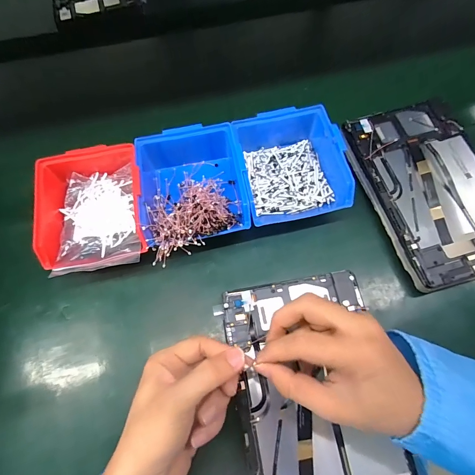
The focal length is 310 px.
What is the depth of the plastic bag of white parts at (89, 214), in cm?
37.2
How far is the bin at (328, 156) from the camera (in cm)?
39.7
